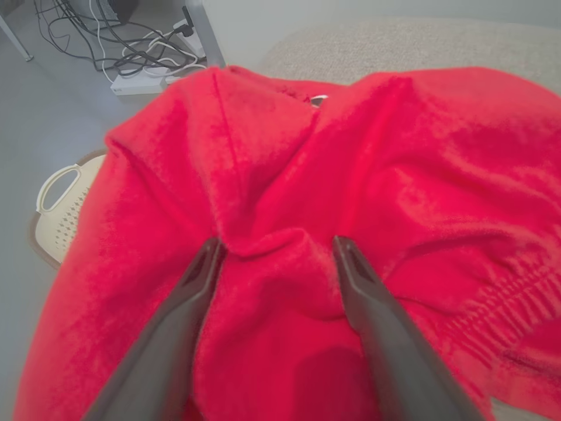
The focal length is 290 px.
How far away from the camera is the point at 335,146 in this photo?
0.099 metres

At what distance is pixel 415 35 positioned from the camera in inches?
9.25

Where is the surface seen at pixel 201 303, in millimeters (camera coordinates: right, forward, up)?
(-21, 75, -25)

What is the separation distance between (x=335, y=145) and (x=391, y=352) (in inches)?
2.59

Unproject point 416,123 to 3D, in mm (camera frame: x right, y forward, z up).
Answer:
(46, 97, 29)

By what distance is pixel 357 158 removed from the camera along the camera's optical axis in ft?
0.335

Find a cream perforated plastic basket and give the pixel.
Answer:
(60,217)

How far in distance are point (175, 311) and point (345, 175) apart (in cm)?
7.0

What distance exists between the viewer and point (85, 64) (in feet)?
3.926

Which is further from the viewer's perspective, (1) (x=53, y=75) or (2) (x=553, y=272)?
(1) (x=53, y=75)

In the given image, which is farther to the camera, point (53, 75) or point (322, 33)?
point (53, 75)

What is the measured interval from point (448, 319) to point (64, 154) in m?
1.123

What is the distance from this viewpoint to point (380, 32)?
0.247 meters

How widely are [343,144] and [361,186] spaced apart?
17mm

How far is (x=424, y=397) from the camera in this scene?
0.173ft

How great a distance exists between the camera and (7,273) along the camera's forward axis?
25.54 inches

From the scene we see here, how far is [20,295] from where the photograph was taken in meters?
0.610

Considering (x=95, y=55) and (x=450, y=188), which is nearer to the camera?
(x=450, y=188)
